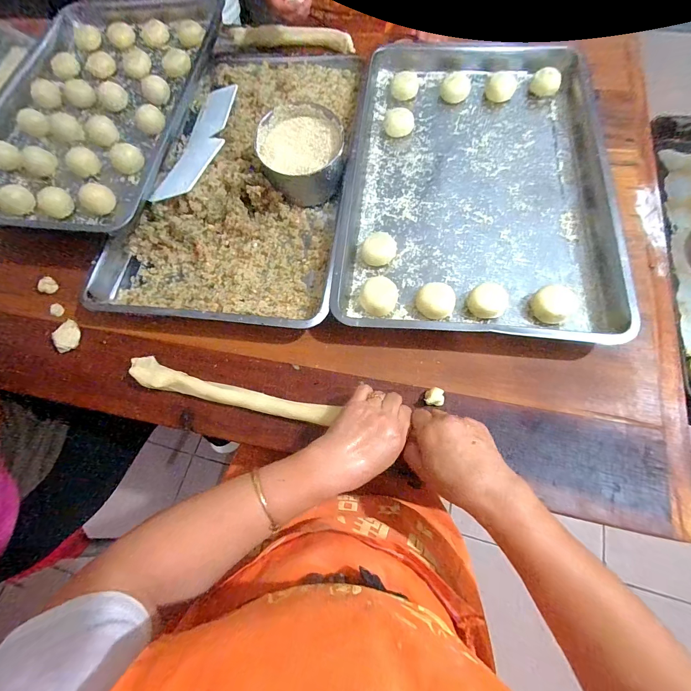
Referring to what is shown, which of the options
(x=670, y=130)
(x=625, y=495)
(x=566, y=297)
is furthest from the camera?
(x=670, y=130)

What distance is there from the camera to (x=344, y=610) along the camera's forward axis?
0.218 metres

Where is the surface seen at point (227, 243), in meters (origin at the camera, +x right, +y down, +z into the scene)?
(-0.198, -0.171, 0.578)

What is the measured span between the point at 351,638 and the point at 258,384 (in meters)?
0.362

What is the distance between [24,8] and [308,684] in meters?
2.224

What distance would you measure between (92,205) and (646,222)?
2.818 ft

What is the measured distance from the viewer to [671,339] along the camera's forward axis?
45.8 cm

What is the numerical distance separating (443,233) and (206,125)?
0.519 meters

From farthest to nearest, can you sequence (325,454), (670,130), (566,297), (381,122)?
1. (670,130)
2. (381,122)
3. (566,297)
4. (325,454)

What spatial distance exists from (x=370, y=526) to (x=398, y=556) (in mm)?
46

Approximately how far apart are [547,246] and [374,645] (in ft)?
1.810

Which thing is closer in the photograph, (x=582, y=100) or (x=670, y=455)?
(x=670, y=455)

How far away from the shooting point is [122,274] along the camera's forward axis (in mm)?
573

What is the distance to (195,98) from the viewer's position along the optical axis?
69.6 cm

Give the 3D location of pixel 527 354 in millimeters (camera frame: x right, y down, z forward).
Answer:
(251, 13, 473)

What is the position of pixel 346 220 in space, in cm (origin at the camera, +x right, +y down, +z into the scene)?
(0.1, -18.7, 51.5)

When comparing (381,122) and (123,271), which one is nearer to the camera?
(123,271)

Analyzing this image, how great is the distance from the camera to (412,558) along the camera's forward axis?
14.76 inches

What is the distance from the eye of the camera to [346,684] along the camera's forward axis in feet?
0.530

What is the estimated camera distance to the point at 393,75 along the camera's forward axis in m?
0.672

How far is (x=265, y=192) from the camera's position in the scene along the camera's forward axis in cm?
56.4

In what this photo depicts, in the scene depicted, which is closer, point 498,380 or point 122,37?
point 498,380

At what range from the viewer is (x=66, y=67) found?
2.294 feet
